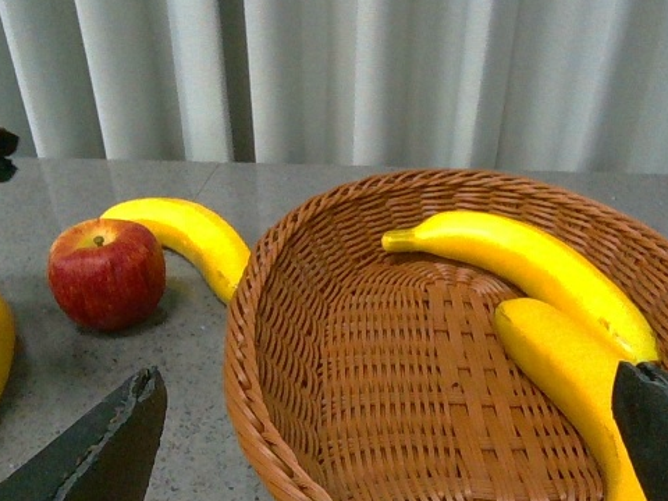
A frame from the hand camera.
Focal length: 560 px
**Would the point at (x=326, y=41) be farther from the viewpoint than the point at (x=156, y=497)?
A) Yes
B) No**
A

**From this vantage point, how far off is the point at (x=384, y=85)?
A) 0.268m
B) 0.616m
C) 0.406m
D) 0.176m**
B

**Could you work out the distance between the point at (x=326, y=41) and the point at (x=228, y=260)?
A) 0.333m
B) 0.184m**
A

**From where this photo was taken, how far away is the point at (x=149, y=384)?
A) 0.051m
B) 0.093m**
B

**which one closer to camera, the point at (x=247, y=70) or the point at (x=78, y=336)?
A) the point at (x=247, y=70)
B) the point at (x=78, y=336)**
B

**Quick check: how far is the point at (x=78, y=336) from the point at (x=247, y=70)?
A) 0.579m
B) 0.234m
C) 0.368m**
C

